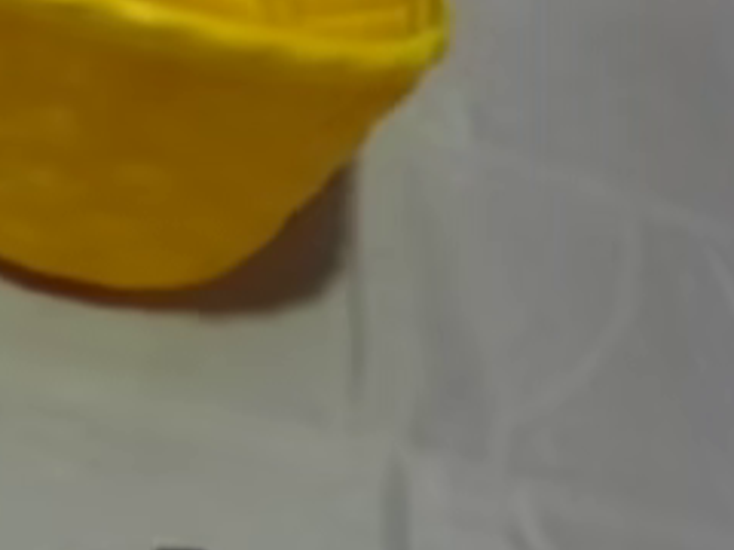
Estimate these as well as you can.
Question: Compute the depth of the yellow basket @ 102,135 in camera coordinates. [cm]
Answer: 30.3 centimeters

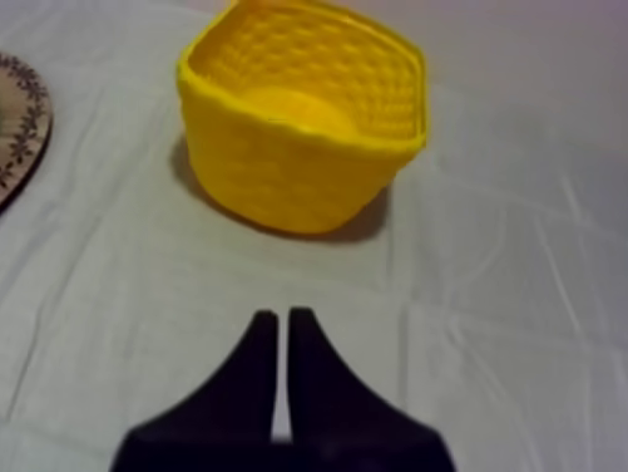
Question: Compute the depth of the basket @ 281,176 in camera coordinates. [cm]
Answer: 32.5 centimeters

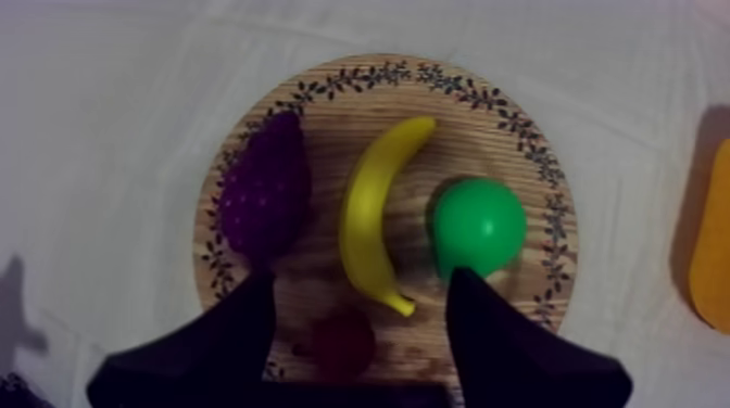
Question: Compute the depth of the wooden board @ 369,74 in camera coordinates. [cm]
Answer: 32.7 centimeters

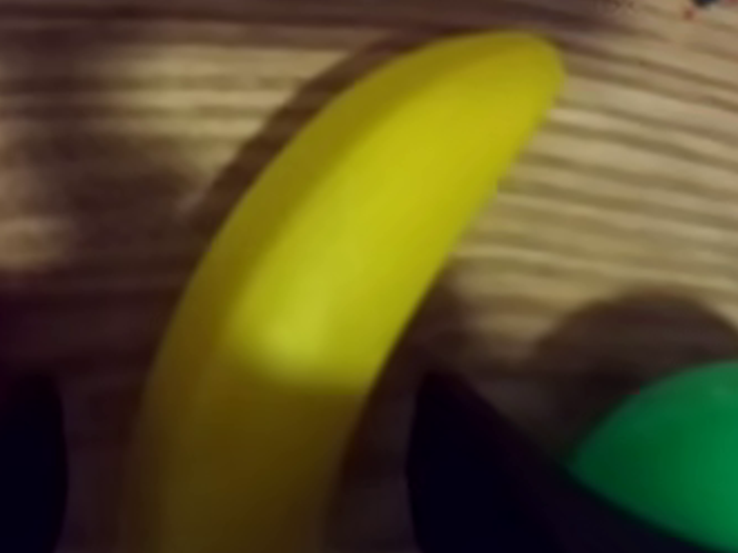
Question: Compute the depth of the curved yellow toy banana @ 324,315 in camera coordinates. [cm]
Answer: 11.4 centimeters

